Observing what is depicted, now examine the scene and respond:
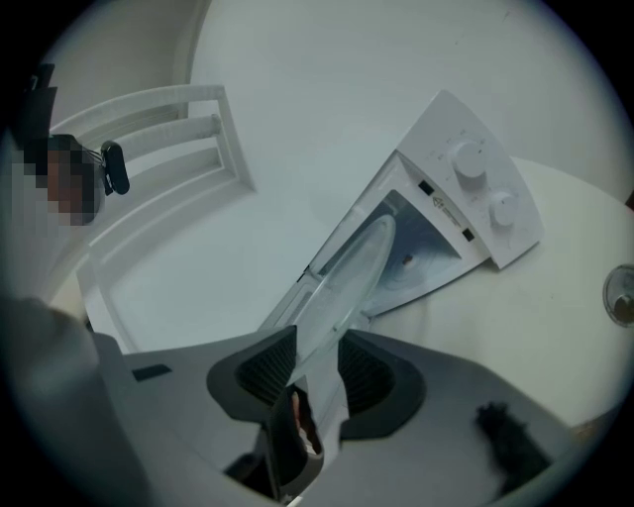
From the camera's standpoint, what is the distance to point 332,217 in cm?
71.4

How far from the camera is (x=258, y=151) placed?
674mm

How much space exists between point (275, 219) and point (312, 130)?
481 mm

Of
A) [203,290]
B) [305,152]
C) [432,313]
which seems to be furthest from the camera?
[305,152]

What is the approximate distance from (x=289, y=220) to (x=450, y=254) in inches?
30.02

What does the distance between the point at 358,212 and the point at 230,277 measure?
0.546 m

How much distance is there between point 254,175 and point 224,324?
31.15 inches

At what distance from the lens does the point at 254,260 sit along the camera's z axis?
629 millimetres

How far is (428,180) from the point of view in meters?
0.162

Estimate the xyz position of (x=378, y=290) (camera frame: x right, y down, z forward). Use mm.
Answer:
(174, 108, 415)

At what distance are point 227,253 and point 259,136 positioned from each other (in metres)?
0.601

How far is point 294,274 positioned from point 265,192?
0.525 metres

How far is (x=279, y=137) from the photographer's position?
576mm

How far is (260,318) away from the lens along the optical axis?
1.685ft

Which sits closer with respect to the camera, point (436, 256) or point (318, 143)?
point (436, 256)

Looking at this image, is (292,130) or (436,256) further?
(292,130)

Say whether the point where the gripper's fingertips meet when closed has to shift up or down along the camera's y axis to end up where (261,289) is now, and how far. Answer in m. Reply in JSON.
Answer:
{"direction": "down", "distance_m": 0.092}

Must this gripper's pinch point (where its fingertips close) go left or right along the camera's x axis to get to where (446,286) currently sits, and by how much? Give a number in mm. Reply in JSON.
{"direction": "right", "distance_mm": 265}

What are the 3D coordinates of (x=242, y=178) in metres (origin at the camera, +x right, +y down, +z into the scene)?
(-0.498, -0.487, 0.850)

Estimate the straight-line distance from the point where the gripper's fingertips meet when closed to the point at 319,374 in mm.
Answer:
270

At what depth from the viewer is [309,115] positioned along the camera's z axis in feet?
1.530

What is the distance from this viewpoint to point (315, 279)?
0.392 metres

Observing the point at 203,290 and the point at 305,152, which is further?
the point at 305,152

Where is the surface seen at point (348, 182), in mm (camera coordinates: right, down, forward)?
(119, -292, 575)

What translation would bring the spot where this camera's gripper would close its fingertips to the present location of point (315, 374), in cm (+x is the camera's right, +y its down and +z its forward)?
(-0.1, 20.9, 16.7)

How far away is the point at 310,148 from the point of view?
55.3 centimetres

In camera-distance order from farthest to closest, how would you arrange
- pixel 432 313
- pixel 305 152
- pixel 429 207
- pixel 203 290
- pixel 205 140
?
1. pixel 205 140
2. pixel 305 152
3. pixel 203 290
4. pixel 432 313
5. pixel 429 207
